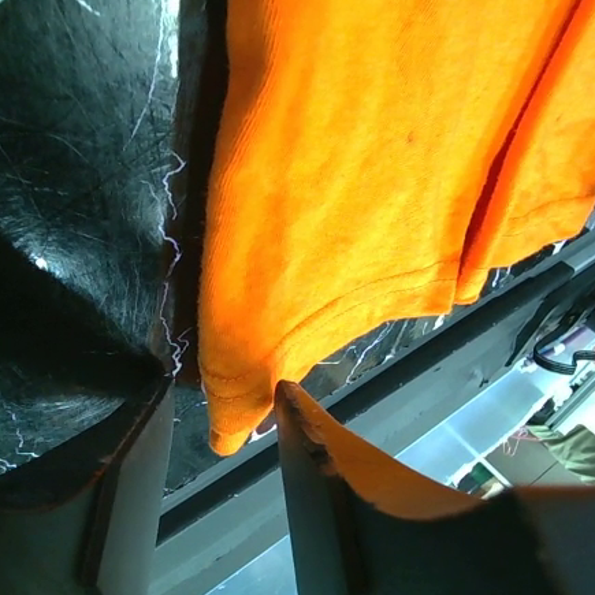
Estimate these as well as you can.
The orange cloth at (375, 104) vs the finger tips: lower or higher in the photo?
Higher

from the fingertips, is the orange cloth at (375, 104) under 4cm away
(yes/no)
No

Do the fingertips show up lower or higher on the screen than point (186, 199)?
Lower

